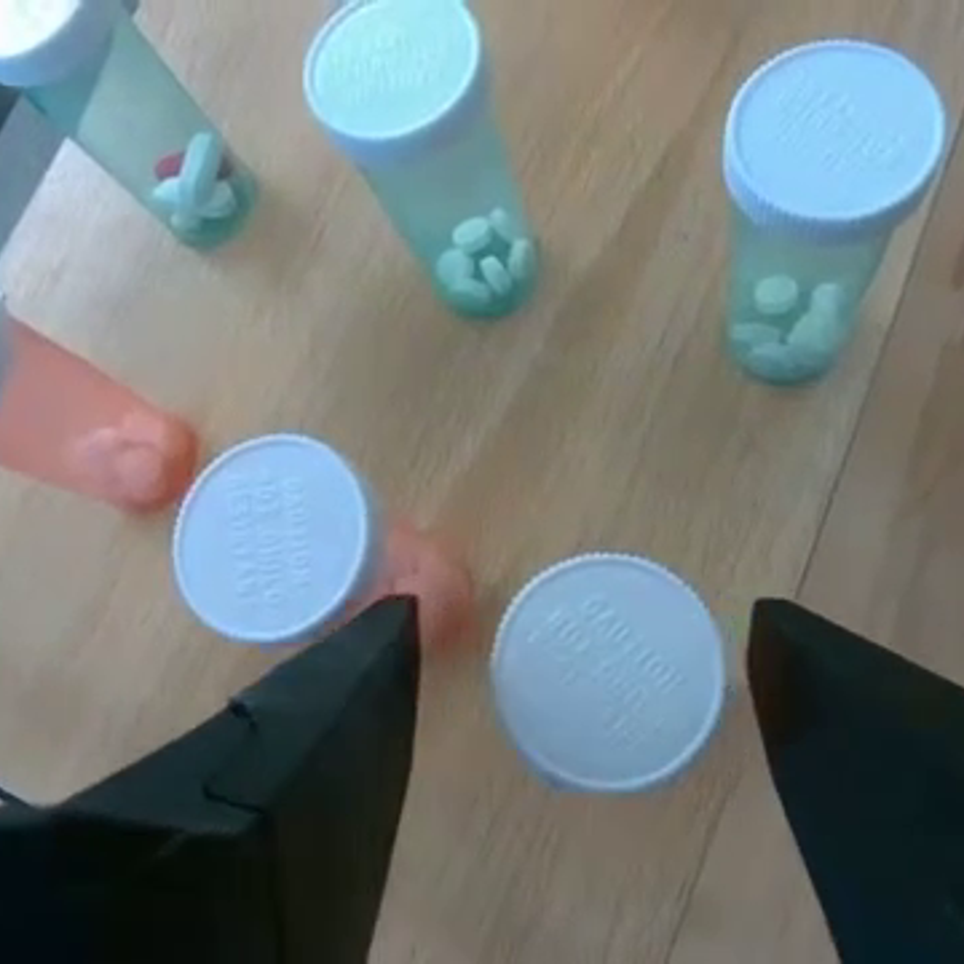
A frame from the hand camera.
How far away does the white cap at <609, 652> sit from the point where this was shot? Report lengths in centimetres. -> 9.6 centimeters
